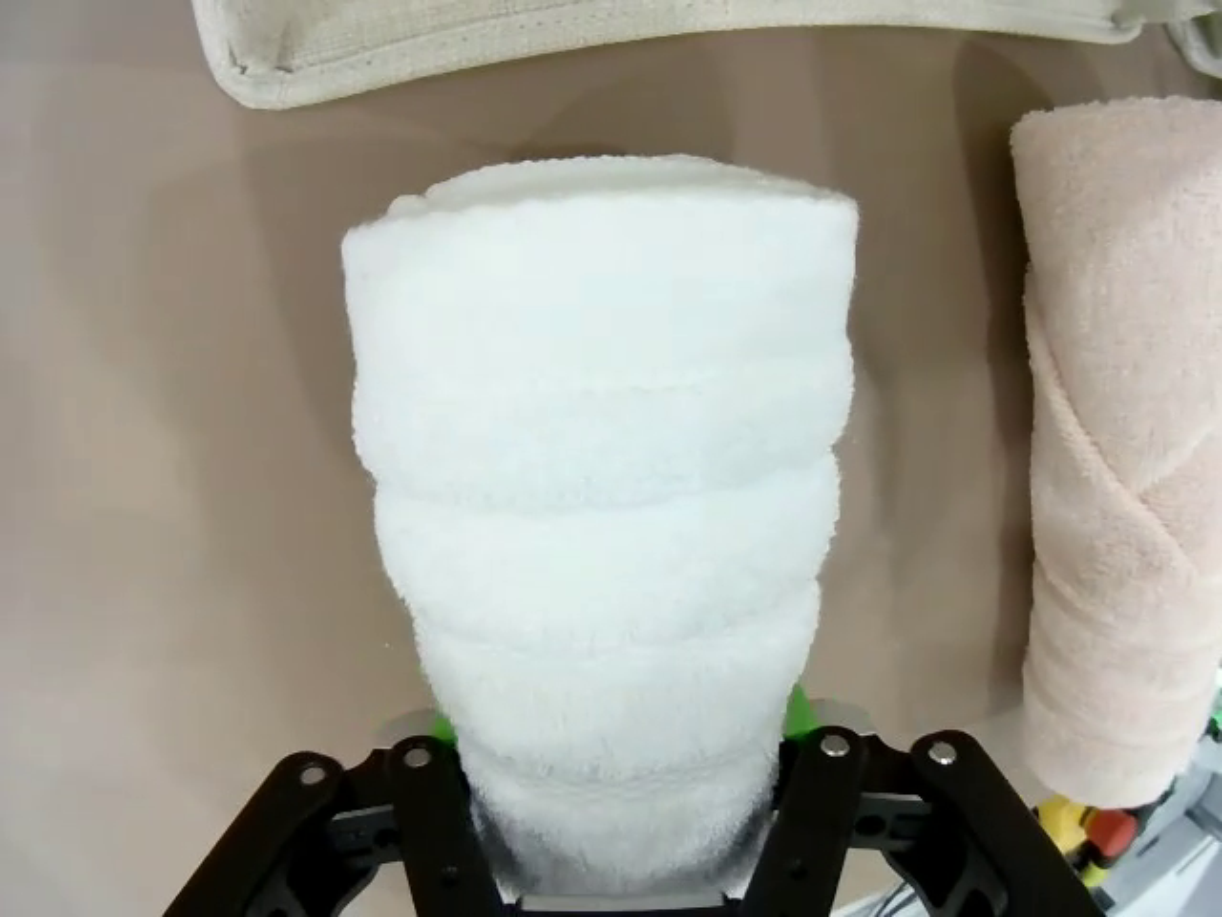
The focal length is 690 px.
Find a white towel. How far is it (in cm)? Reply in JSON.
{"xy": [602, 499], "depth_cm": 7.6}
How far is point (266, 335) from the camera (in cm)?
14.0
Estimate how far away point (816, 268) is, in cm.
7.4
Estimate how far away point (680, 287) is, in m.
0.068
